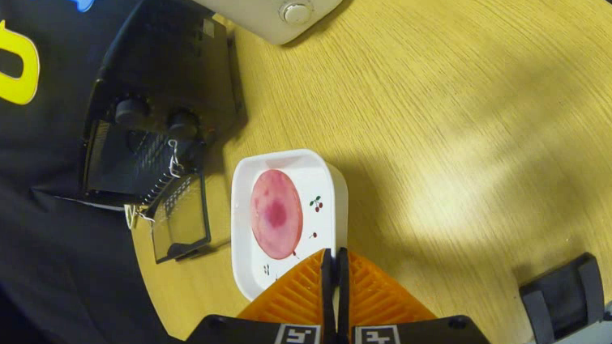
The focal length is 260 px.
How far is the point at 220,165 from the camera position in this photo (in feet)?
1.119

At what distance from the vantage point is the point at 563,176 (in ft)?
0.323

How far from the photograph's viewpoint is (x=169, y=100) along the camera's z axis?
0.242 metres

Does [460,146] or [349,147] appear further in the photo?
[349,147]

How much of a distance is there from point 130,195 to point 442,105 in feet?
1.673

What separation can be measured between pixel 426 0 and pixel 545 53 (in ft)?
0.434

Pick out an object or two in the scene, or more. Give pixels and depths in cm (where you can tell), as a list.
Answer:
- white square plate (304, 171)
- black toaster oven (158, 85): 22.9 cm
- wooden table (466, 94): 14.9 cm
- black block (562, 299)

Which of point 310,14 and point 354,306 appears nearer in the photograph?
point 354,306

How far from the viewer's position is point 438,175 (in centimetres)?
15.7

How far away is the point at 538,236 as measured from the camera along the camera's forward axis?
0.344 feet

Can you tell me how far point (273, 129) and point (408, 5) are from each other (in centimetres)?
20.9

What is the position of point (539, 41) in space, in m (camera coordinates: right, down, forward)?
(0.168, -0.106, 0.106)

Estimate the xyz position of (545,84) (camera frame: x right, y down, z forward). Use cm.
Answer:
(15.7, -6.3, 10.8)

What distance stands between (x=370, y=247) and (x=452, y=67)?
0.549ft

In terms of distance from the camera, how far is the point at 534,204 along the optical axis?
4.33 inches

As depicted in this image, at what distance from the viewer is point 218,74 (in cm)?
31.5

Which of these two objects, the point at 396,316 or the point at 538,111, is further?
the point at 538,111

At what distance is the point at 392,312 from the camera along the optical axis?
85 millimetres
